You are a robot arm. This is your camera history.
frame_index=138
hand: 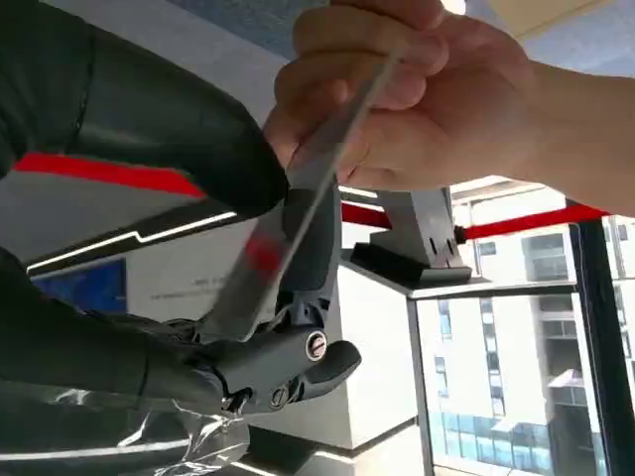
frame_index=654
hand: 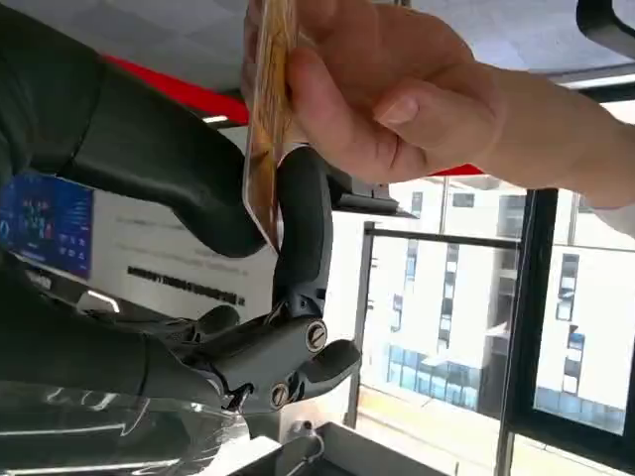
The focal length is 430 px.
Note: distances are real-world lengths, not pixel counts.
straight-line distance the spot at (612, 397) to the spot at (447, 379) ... 1.040 metres
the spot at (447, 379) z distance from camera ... 3.384 metres
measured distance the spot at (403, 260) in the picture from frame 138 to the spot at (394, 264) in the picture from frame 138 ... 0.031 metres
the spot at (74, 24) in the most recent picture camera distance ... 2.475 metres
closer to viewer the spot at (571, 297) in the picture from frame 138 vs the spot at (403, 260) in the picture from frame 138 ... The spot at (403, 260) in the picture from frame 138
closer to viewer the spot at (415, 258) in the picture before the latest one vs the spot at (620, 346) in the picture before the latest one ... The spot at (415, 258) in the picture before the latest one
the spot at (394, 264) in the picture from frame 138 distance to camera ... 1.137 metres
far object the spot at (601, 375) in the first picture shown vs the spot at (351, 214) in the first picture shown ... The spot at (601, 375) in the first picture shown
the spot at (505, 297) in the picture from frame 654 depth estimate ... 3.164 metres
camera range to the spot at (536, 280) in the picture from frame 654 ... 2.946 metres
